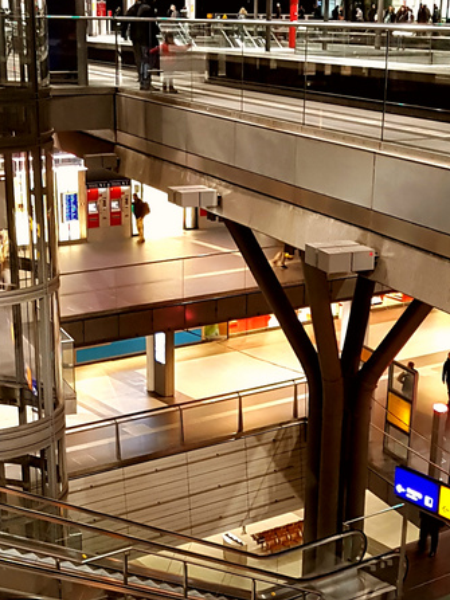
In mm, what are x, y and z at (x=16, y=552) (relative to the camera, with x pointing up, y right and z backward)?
(-2215, -1835, -9411)

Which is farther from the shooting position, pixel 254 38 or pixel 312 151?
pixel 254 38

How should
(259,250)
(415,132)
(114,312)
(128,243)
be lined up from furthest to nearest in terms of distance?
1. (128,243)
2. (114,312)
3. (259,250)
4. (415,132)

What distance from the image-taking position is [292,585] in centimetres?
1406

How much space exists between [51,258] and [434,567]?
8523 mm

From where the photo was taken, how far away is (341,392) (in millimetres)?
16411

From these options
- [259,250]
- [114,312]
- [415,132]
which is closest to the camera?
[415,132]

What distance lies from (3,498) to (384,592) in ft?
23.4

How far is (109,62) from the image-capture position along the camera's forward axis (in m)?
18.7

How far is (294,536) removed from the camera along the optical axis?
21432 millimetres

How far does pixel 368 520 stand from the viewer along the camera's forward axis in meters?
19.1

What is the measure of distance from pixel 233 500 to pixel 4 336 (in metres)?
10.4

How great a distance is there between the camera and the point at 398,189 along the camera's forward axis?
10.9m

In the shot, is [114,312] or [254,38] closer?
[254,38]

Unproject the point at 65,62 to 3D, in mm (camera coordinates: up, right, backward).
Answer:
(3678, -2504, -17922)

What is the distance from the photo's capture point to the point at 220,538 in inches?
810

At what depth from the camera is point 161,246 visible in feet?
91.4

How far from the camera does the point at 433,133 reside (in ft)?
36.4

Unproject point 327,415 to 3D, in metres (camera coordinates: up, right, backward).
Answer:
(-1.76, 1.56, -16.51)

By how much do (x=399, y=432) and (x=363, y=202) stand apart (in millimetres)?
10216

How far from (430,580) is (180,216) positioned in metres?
19.2

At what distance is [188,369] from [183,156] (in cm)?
1286

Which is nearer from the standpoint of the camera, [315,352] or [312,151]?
[312,151]
